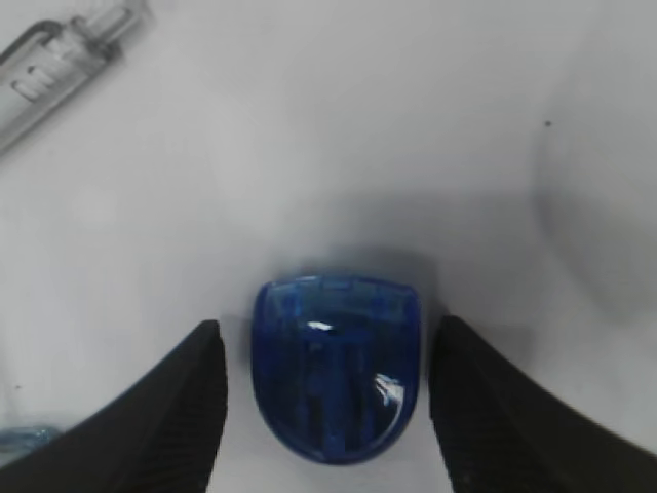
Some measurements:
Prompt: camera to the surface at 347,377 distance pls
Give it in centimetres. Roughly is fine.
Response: I'd estimate 11 cm.

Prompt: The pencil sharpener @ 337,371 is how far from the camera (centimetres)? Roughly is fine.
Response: Roughly 11 cm.

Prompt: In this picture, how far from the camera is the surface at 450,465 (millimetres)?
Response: The camera is 105 mm from the surface at 450,465.

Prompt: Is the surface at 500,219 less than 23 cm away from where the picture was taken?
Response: Yep

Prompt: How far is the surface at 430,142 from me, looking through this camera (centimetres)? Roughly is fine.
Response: Somewhere near 11 cm.

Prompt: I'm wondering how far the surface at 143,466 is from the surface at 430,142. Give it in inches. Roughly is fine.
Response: Roughly 3 in in a straight line.

